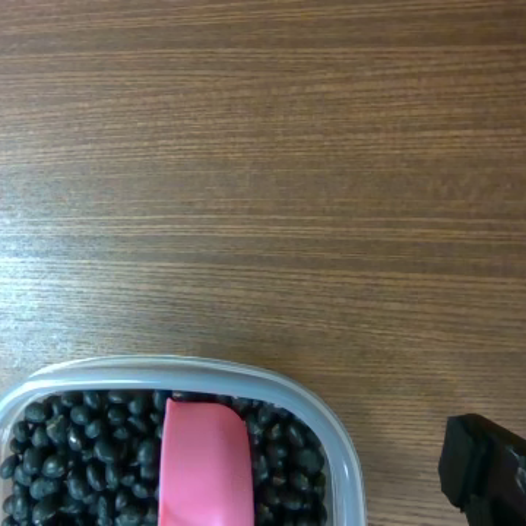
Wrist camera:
How would you describe where the pink scoop is, relative to the fingers, on all three gripper axes?
0.7 cm left; 7.8 cm down; 5.5 cm forward
Is 3.9 cm more than the distance from the fingertips to the bowl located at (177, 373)? Yes or no?
No
